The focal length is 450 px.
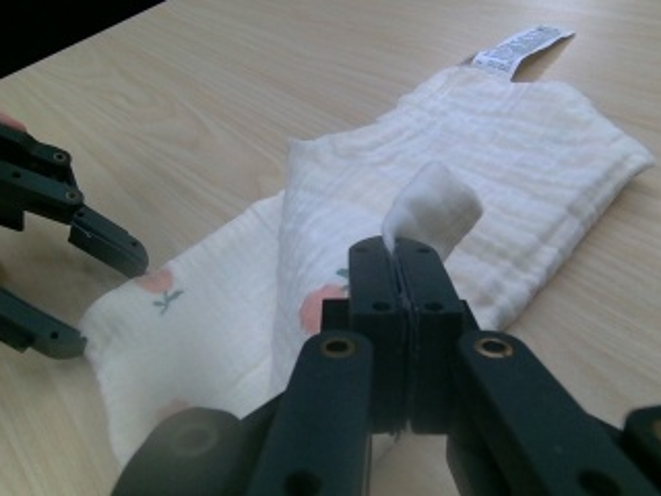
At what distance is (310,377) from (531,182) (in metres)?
0.185

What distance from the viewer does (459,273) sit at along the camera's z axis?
188mm

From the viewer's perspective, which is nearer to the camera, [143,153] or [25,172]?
[25,172]

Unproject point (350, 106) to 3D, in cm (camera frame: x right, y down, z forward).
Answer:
(1.3, -9.5, 30.0)

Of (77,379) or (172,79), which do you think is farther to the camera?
(172,79)

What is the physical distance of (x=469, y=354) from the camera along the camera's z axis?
67 mm

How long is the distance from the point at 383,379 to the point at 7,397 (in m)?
0.199

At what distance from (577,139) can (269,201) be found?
164mm

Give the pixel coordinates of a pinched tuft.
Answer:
(430, 207)

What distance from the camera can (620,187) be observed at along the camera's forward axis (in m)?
0.202

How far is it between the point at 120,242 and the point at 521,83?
23.5 centimetres

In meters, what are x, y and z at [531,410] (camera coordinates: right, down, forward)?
(0.025, 0.020, 0.055)

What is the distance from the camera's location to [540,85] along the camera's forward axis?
25.1cm

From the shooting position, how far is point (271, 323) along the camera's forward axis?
0.649 ft

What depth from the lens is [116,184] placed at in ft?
0.963

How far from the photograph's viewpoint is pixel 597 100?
25.5cm

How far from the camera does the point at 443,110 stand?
266 millimetres
